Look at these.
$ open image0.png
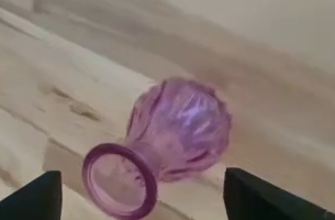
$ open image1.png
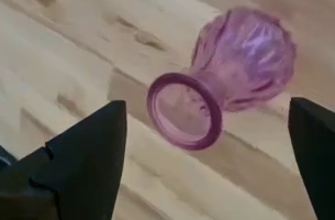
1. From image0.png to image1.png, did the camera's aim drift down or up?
Down.
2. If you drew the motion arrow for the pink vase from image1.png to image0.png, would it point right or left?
Left.
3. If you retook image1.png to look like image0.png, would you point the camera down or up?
Up.
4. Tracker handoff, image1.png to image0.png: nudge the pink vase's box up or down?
Down.
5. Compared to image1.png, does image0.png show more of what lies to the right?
Yes.
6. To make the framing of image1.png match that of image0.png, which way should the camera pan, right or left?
Right.
